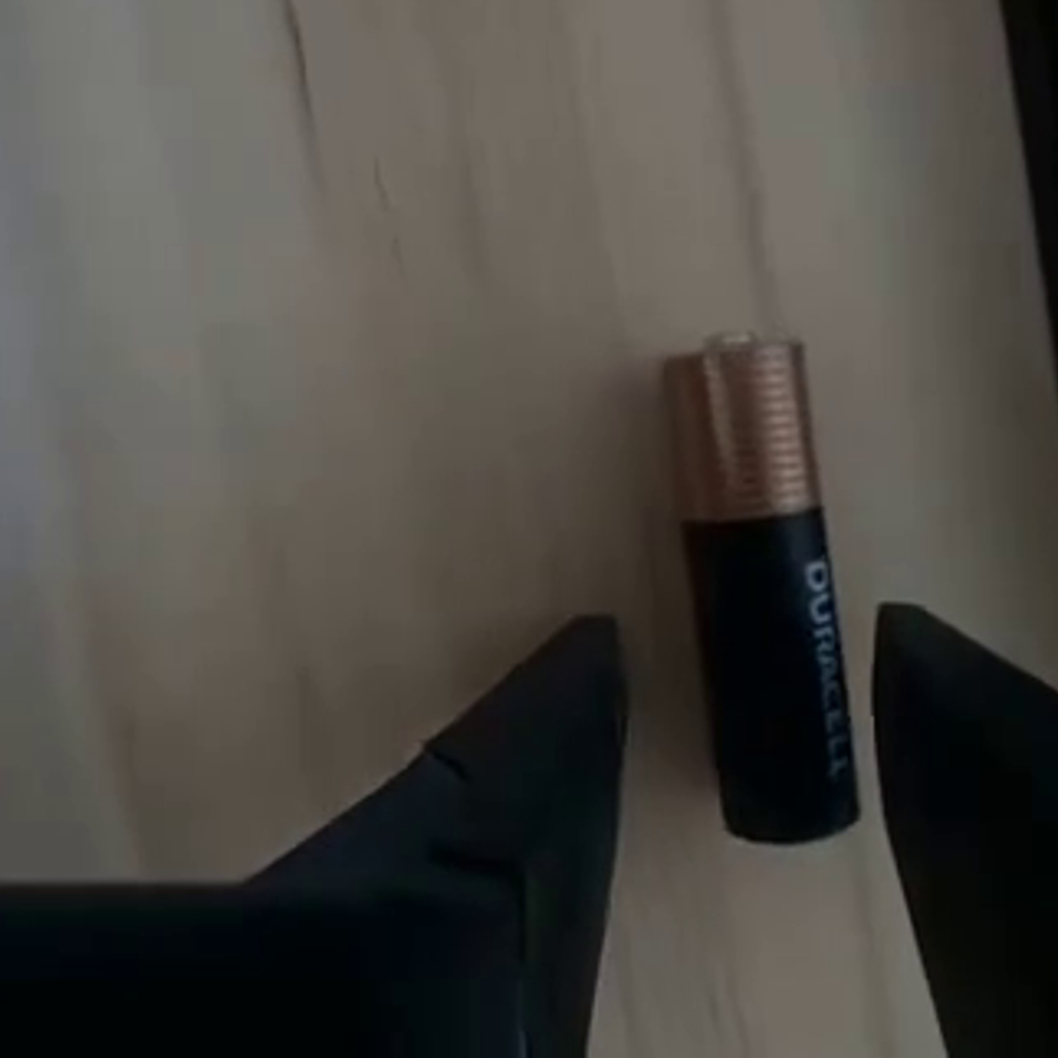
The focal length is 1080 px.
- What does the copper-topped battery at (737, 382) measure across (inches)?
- about 0.5 inches
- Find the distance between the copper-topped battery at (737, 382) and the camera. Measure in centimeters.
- about 9.9 centimeters
